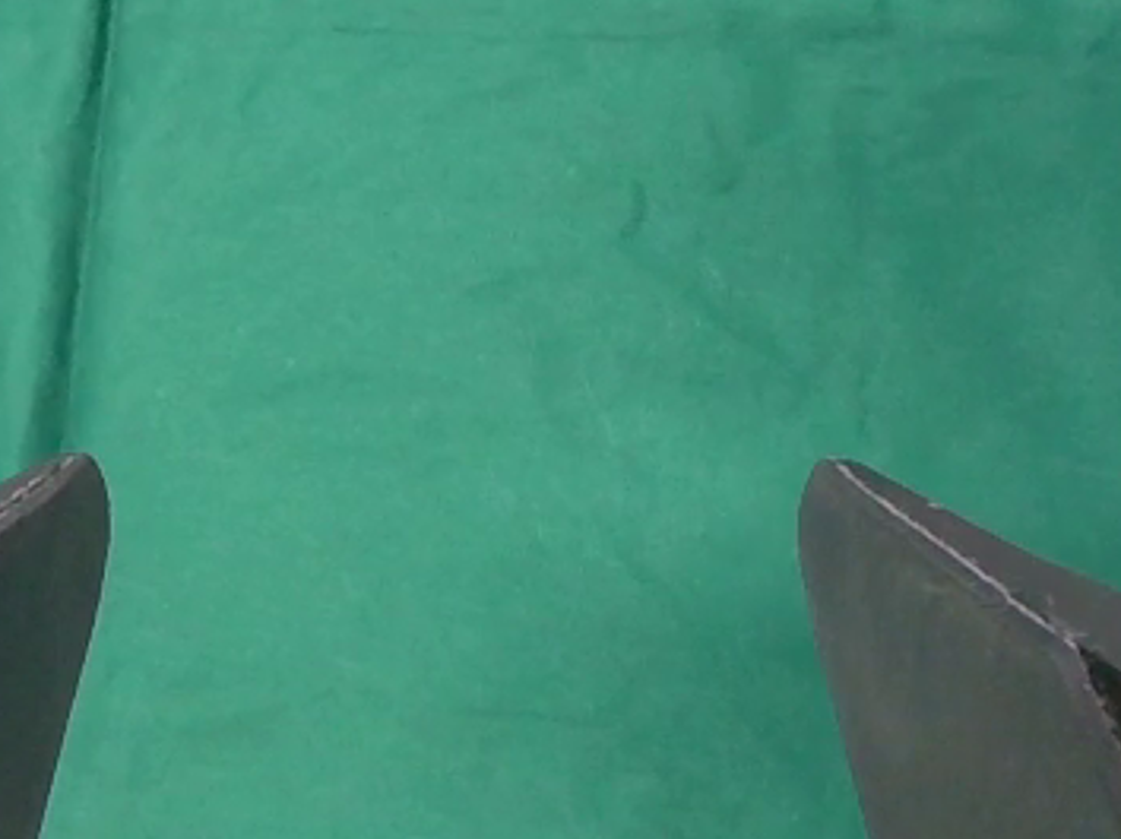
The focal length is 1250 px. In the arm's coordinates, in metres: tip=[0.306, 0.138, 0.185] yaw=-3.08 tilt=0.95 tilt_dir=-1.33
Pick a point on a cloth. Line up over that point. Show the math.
Cloth: at (736, 20)
Where the gripper would land: (610, 419)
Error right in the picture ≈ 0.033 m
Error up in the picture ≈ 0.104 m
Picture right, in the arm's axes = (cos(yaw), sin(yaw)) = (cos(-3.08), sin(-3.08)) = (-0.998, -0.062)
Picture up, in the arm's axes = (-sin(yaw), cos(yaw)) = (0.062, -0.998)
Move = error right · picture right + error up · picture up = 0.033 · (-0.998, -0.062) + 0.104 · (0.062, -0.998) = (-0.026, -0.106) m
Goal = tip + move = (0.306, 0.138) + (-0.026, -0.106) = (0.280, 0.032) m
Length of the move = √((-0.026)² + (-0.106)²) = 0.109 m
Lined up before the move (within 0.02 m)? 0.109 ≥ 0.02, so no
